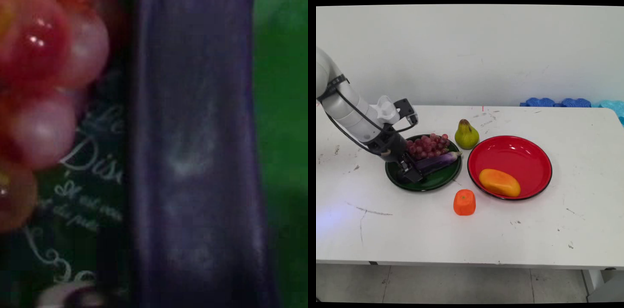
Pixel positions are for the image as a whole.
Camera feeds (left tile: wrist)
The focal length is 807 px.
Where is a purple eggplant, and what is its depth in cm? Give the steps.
Pixel: (200, 110)
Endpoints: (132, 113), (254, 109)
Apparent size = sqrt((254 - 132)^2 + (113 - 109)^2) = 122 px
True size: about 2.9 cm
Distance = focal length * true size / apparent size = 807 * 2.9 / 122 = 19.2 cm
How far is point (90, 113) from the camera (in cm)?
22.8
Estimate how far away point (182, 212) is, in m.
0.190
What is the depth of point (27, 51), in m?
0.181
